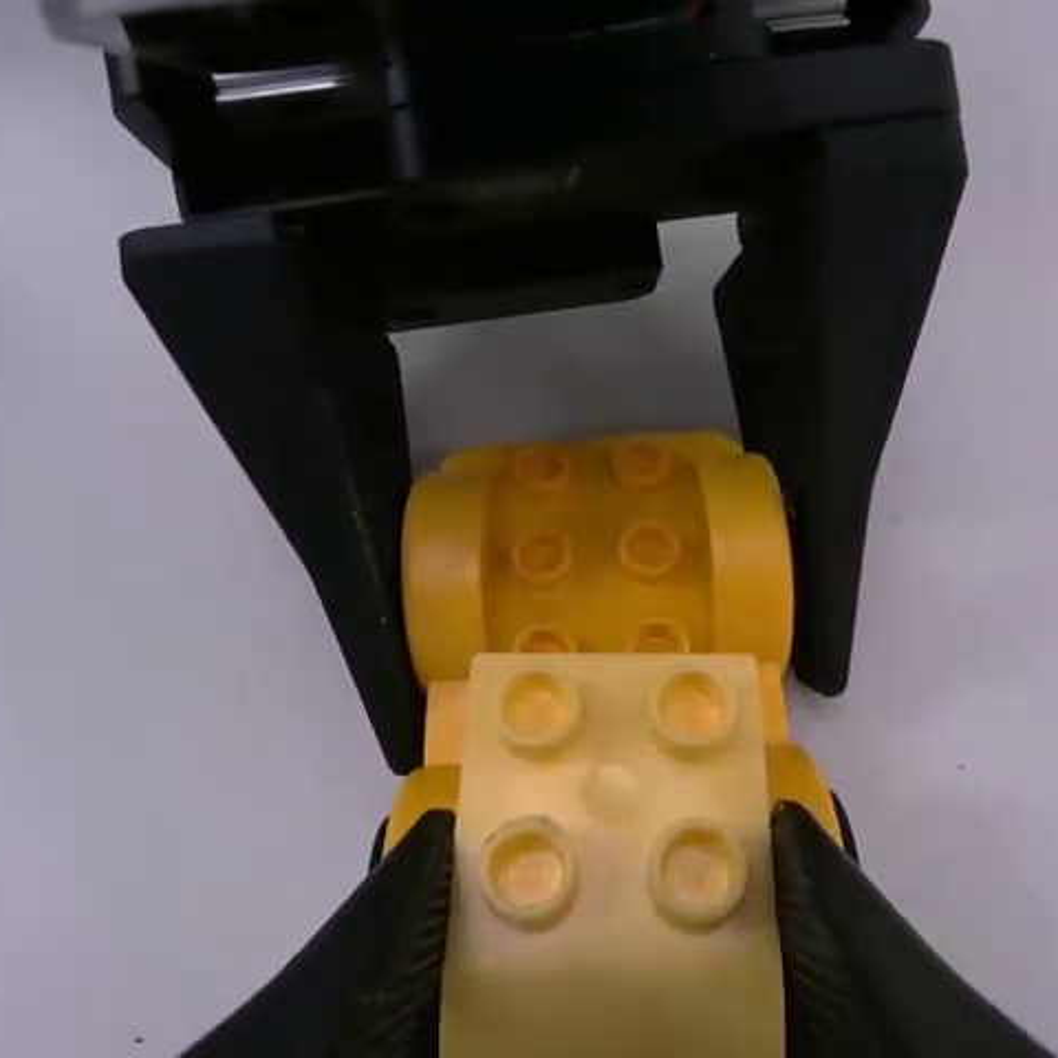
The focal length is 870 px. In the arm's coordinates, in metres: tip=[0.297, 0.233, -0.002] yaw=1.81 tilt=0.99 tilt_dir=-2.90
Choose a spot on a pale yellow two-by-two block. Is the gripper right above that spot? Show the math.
Pale yellow two-by-two block: at (609, 761)
Going straight down, the gripper lands at: (612, 856)
Gap right in the image ≈ 0.000 m
Gap up in the image ≈ 0.008 m
Image right, in the arm's axes = (cos(yaw), sin(yaw)) = (cos(1.81), sin(1.81)) = (-0.237, 0.972)
Image up, in the arm's axes = (-sin(yaw), cos(yaw)) = (-0.972, -0.237)
Move = gap right × image right + gap up × image up = 0.000 × (-0.237, 0.972) + 0.008 × (-0.972, -0.237) = (-0.008, -0.002) m
New position = tip + move = (0.297, 0.233) + (-0.008, -0.002) = (0.289, 0.231) m
Length of the move = √((-0.008)² + (-0.002)²) = 0.008 m
Lined up (within 0.02 m)? 0.008 < 0.02, so yes
